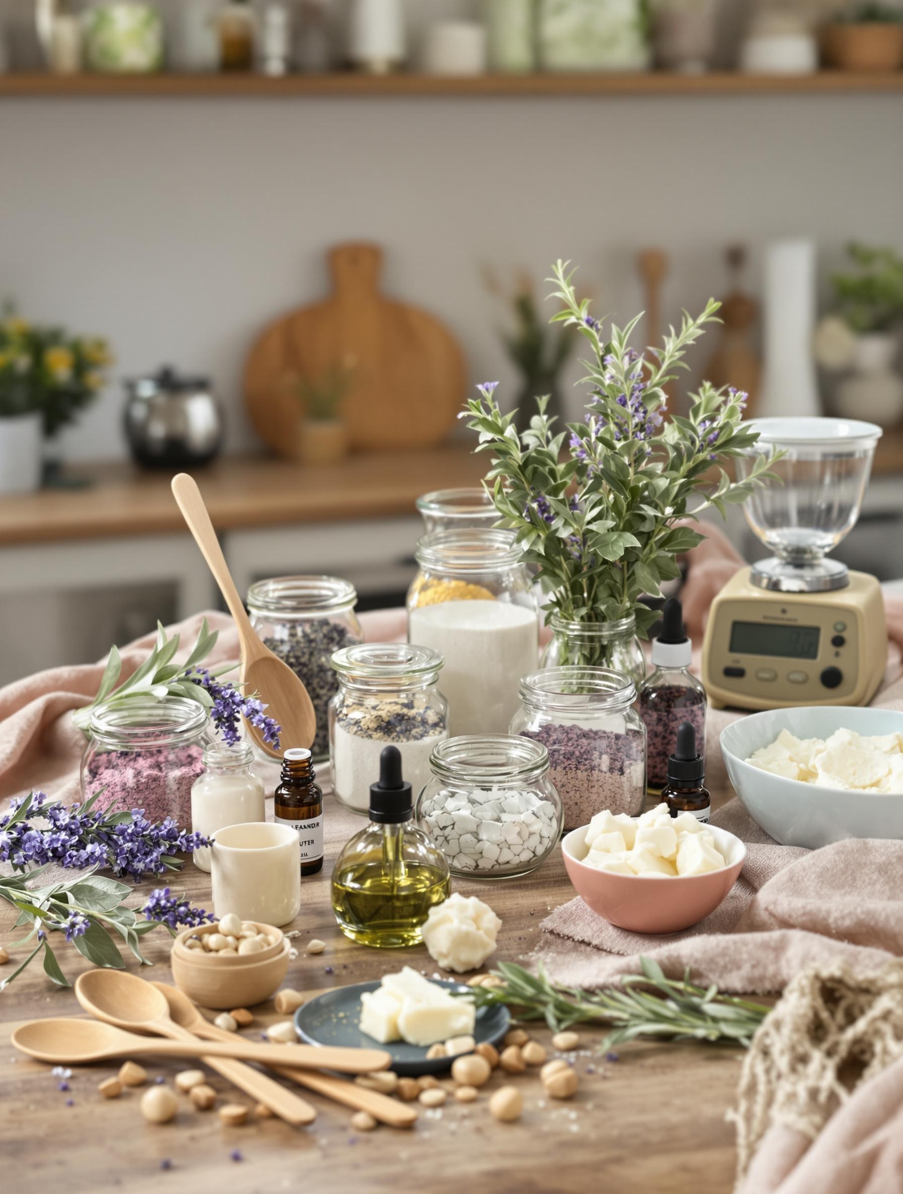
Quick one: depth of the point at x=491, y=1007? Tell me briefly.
Somewhere near 1.067 meters.
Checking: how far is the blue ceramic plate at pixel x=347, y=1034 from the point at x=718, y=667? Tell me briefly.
Roughly 0.562 meters.
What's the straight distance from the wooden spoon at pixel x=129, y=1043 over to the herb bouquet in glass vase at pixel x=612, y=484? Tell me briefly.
approx 0.472 meters
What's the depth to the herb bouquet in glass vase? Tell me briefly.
It's roughly 1.295 meters from the lens.
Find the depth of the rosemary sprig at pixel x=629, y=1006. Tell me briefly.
I'd say 1.060 meters.
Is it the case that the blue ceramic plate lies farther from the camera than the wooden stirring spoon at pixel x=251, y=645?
no
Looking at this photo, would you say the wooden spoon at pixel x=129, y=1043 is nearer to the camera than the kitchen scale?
yes
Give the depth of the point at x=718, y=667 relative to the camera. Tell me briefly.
Looks like 1.516 meters.
